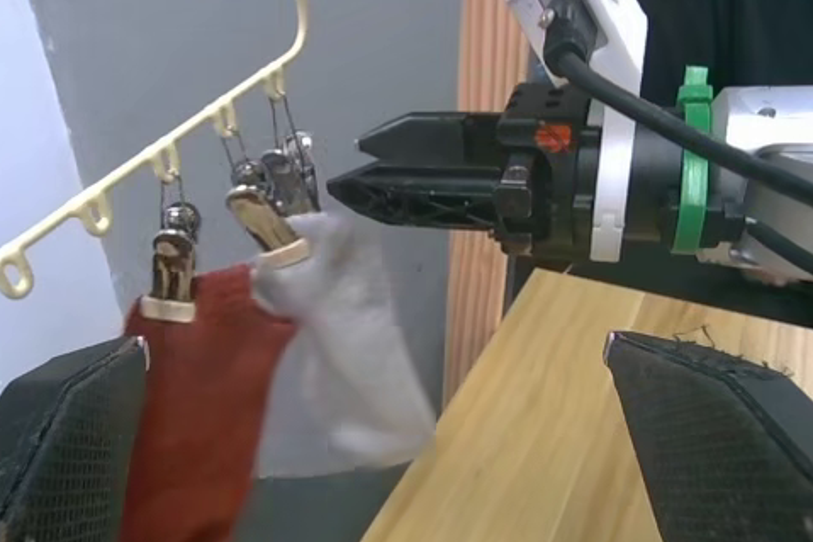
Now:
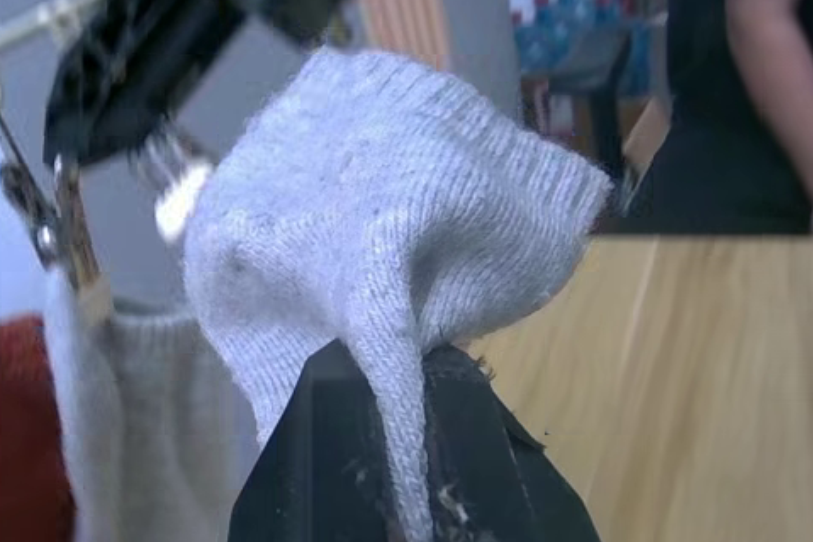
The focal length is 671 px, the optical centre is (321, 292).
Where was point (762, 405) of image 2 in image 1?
hidden
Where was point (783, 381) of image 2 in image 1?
hidden
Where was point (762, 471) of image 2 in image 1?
hidden
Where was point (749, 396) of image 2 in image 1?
hidden
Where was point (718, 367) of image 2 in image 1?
hidden
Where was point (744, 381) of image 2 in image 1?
hidden
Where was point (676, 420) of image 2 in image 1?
hidden
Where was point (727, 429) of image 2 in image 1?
hidden
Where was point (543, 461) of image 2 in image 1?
on the gripper
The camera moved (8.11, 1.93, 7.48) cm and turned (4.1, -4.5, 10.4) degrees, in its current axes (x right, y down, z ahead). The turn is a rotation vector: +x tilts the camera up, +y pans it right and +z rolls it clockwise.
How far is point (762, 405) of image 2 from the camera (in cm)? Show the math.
Same point in image 1: hidden, so can't triangulate
Depth ~ 33.1 cm
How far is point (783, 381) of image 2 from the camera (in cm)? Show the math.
Same point in image 1: hidden, so can't triangulate
Depth ~ 34.1 cm
